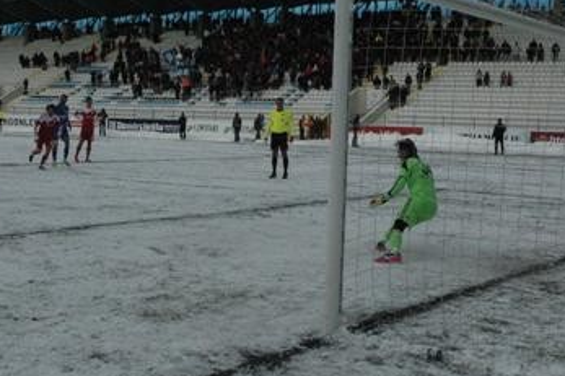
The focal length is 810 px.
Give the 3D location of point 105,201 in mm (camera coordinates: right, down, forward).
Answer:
(-2399, 176, 10942)

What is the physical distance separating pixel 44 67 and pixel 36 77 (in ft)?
4.63

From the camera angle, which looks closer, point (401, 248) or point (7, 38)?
point (401, 248)

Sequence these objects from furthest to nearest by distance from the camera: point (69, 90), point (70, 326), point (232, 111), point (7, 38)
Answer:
point (7, 38) → point (69, 90) → point (232, 111) → point (70, 326)

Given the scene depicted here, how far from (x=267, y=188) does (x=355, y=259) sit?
21.6ft

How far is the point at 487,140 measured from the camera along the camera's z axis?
2959 centimetres

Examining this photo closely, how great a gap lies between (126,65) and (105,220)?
1622 inches

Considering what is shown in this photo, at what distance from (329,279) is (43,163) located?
497 inches

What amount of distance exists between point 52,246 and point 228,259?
63.3 inches

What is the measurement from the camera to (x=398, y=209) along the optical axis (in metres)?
11.8

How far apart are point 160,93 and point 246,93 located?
20.6 feet

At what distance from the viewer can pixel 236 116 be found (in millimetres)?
33288

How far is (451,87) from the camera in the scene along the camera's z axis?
69.1 feet

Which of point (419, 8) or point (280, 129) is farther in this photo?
point (280, 129)

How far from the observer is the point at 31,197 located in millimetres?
11088

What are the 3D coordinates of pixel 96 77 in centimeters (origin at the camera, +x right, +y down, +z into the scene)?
(-1112, -664, 4849)

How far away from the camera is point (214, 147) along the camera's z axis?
29.3 m

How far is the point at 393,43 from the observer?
8.52 meters

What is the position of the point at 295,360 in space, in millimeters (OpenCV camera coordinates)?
(67, 879, 4118)

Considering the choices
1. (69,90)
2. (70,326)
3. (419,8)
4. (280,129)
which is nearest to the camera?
(70,326)

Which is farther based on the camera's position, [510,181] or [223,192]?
[510,181]

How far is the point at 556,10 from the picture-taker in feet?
25.3

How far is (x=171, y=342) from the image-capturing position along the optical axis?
14.2 ft
